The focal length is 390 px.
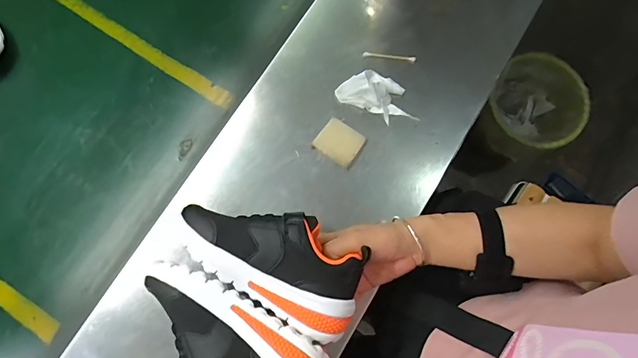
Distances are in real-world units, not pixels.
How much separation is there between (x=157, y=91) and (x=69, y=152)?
13.9 cm

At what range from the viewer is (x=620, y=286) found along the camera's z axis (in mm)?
273

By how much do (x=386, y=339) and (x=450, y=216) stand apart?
195mm

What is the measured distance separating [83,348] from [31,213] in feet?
0.614

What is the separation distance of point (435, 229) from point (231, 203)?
243mm

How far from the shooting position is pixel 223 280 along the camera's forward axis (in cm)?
37.5

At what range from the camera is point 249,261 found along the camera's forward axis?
0.377 meters

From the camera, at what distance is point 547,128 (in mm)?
1264

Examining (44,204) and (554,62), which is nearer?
(44,204)

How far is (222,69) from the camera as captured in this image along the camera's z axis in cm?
54.0

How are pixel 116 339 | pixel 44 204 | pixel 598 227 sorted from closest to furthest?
1. pixel 598 227
2. pixel 116 339
3. pixel 44 204

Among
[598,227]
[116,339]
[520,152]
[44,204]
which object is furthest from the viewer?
[520,152]

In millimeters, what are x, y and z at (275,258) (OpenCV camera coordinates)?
(-42, 77, 374)

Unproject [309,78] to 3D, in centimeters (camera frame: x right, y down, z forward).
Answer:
(-1.3, -13.2, 50.4)

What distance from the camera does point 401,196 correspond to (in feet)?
1.618

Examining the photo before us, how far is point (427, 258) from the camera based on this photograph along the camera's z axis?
0.428m

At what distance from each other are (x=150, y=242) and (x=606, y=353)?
0.435 m

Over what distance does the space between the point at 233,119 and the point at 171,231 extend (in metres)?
0.163

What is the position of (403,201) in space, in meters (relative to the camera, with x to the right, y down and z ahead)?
(0.108, 0.029, 0.492)

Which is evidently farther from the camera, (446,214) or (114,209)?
(114,209)

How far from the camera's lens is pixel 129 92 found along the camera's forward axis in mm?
526

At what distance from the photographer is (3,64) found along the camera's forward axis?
530mm
